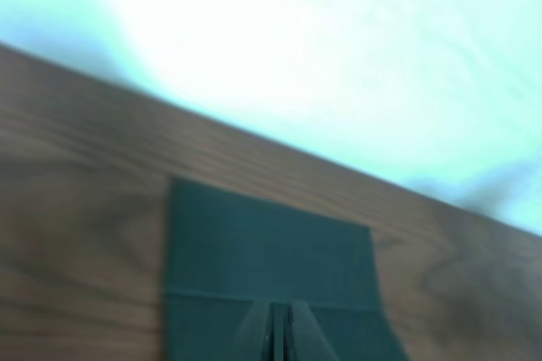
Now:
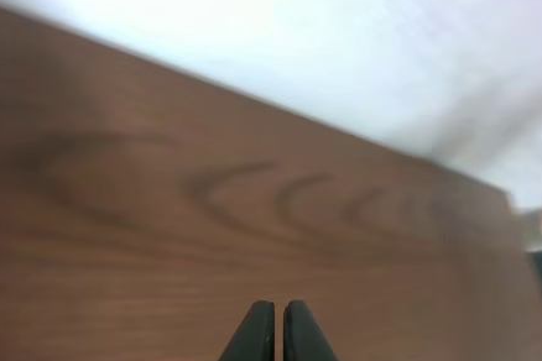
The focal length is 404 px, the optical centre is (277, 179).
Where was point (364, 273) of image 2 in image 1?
[436, 354]
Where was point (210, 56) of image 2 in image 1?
[277, 122]
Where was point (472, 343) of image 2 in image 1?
out of view
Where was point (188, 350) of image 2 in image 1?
out of view
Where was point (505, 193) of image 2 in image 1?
out of view
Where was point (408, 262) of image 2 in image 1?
[487, 342]
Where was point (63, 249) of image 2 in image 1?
[125, 315]
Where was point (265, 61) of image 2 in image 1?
[331, 126]
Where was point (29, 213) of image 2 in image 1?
[96, 277]
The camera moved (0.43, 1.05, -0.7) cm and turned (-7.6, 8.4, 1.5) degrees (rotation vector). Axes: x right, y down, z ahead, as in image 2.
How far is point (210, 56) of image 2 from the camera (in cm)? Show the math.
Same point in image 1: (277, 122)
Lens distortion: small
With the camera's turn undone = (277, 122) rotated by (7.6, -8.4, -1.5) degrees = (214, 66)
Disparity in y = 66 - 56 = 10 px
Pixels from centre = 66 - 179 = -113 px
Depth = (focal length * move down - pixels from centre * move ahead) / disparity = (404 * 1.05 - (-113) * (-0.7)) / 10 = (424.2 - 79.1) / 10 = 345.1 / 10 = 34.5 cm
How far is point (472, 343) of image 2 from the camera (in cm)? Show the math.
Same point in image 1: out of view, so can't triangulate
Depth ~ 54.5 cm
